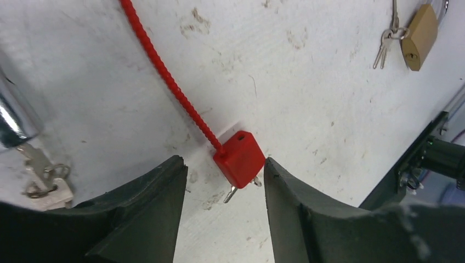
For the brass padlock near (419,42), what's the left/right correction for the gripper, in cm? Right by 23.3 centimetres
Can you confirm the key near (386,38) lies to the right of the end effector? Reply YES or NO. YES
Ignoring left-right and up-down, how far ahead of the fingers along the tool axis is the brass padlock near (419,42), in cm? Roughly 19.0 centimetres
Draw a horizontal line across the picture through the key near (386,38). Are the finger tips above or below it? Below
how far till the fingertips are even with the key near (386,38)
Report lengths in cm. Roughly 18.0 centimetres
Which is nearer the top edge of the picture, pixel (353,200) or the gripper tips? The gripper tips
